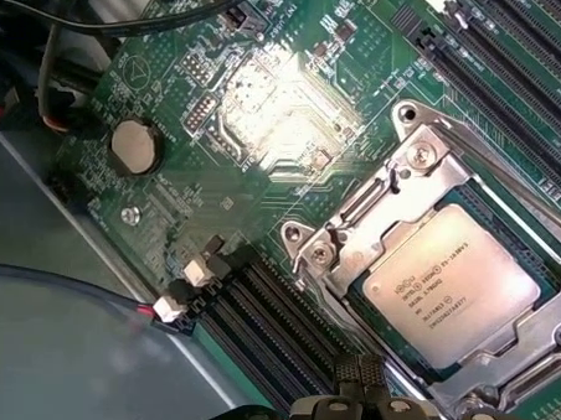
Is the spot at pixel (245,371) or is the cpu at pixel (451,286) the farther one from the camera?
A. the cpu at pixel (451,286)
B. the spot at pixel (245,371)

B

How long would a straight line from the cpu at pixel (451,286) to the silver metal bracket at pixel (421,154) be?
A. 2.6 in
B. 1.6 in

B

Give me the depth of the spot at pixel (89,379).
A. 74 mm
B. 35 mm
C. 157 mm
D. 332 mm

C

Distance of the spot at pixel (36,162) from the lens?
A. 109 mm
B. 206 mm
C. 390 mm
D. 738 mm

B

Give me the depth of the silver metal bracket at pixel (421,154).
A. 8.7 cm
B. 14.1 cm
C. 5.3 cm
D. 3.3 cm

B

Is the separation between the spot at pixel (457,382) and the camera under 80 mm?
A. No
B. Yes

A

